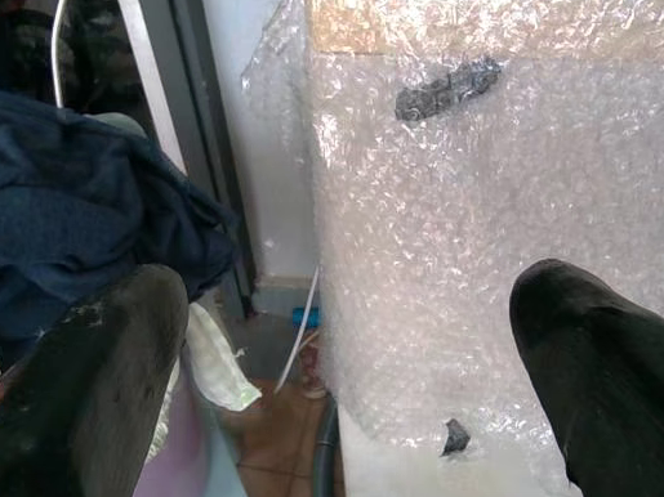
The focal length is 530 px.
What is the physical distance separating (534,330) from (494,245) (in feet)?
0.720

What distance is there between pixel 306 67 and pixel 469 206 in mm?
121

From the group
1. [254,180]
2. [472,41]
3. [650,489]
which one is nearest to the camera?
[650,489]

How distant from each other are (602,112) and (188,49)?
2.380 ft

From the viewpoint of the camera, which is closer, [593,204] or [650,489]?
[650,489]

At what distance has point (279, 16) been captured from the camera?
29.7cm

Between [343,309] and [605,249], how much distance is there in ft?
0.569

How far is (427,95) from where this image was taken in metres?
0.276

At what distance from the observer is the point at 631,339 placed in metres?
0.070

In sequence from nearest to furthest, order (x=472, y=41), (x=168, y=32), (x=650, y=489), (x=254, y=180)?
(x=650, y=489) → (x=472, y=41) → (x=168, y=32) → (x=254, y=180)

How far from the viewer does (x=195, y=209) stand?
1.462 feet

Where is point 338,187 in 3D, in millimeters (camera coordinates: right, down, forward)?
(4, -37, 324)

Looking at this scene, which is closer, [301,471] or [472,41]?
[472,41]

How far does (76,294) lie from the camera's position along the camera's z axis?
31.2 centimetres

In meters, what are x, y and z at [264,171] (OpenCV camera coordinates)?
(-0.125, -0.142, 0.980)

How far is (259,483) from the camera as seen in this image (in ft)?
2.920

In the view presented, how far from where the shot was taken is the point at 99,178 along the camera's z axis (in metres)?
0.347

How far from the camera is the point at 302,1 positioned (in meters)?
0.285

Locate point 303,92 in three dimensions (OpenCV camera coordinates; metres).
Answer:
(-0.017, -0.091, 0.309)

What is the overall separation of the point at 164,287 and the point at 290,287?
1.010 meters

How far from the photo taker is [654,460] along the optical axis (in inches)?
2.46

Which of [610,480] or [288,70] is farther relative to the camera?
[288,70]
